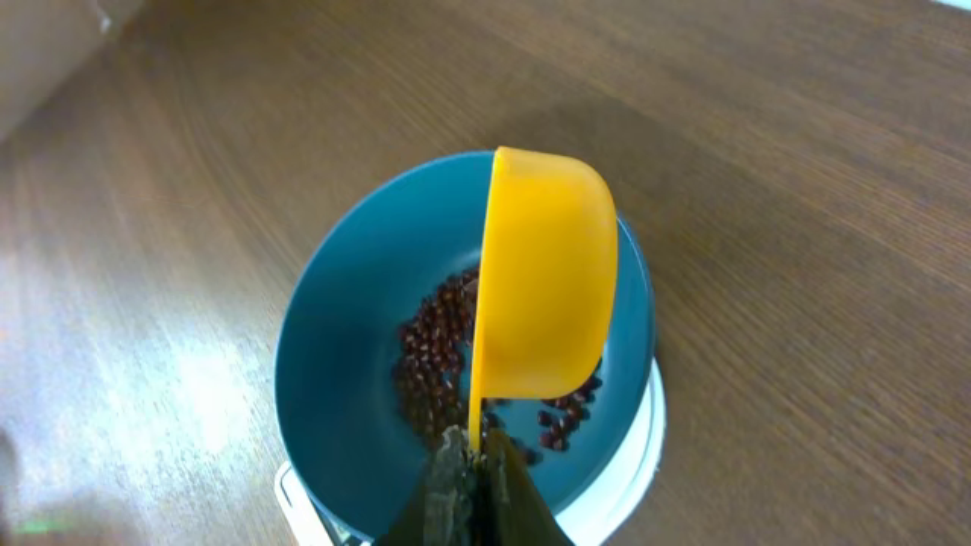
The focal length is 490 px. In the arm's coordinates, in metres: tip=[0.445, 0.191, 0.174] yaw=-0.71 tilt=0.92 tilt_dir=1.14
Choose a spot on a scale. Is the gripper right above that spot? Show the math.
Scale: at (598, 510)
Going straight down, the gripper lands at: (577, 480)
Offset right in the picture ≈ 0.001 m
Offset up in the picture ≈ -0.011 m
Picture right, in the arm's axes = (cos(yaw), sin(yaw)) = (cos(-0.71), sin(-0.71)) = (0.758, -0.652)
Picture up, in the arm's axes = (-sin(yaw), cos(yaw)) = (0.652, 0.758)
Move = offset right * picture right + offset up * picture up = 0.001 * (0.758, -0.652) + (-0.011) * (0.652, 0.758) = (-0.006, -0.009) m
Target = tip + move = (0.445, 0.191) + (-0.006, -0.009) = (0.439, 0.182) m
Length of the move = sqrt((-0.006)^2 + (-0.009)^2) = 0.011 m
Lined up (within 0.02 m)? 0.011 < 0.02, so yes
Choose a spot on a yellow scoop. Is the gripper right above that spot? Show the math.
Yellow scoop: at (548, 267)
Going straight down, the gripper lands at: (577, 480)
Offset right in the picture ≈ 0.016 m (as if seen from straight overhead; perspective puts the point's pixel left of the landing spot)
Offset up in the picture ≈ 0.035 m
Picture right, in the arm's axes = (cos(yaw), sin(yaw)) = (cos(-0.71), sin(-0.71)) = (0.758, -0.652)
Picture up, in the arm's axes = (-sin(yaw), cos(yaw)) = (0.652, 0.758)
Move = offset right * picture right + offset up * picture up = 0.016 * (0.758, -0.652) + 0.035 * (0.652, 0.758) = (0.035, 0.016) m
Target = tip + move = (0.445, 0.191) + (0.035, 0.016) = (0.480, 0.207) m
Length of the move = sqrt(0.035^2 + 0.016^2) = 0.038 m
Lined up (within 0.02 m)? 0.038 >= 0.02, so no
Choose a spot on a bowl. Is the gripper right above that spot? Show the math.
Bowl: at (405, 240)
Going straight down, the gripper lands at: (577, 480)
Offset right in the picture ≈ -0.084 m
Offset up in the picture ≈ 0.121 m
Picture right, in the arm's axes = (cos(yaw), sin(yaw)) = (cos(-0.71), sin(-0.71)) = (0.758, -0.652)
Picture up, in the arm's axes = (-sin(yaw), cos(yaw)) = (0.652, 0.758)
Move = offset right * picture right + offset up * picture up = -0.084 * (0.758, -0.652) + 0.121 * (0.652, 0.758) = (0.015, 0.146) m
Target = tip + move = (0.445, 0.191) + (0.015, 0.146) = (0.460, 0.337) m
Length of the move = sqrt(0.015^2 + 0.146^2) = 0.147 m
Lined up (within 0.02 m)? 0.147 >= 0.02, so no
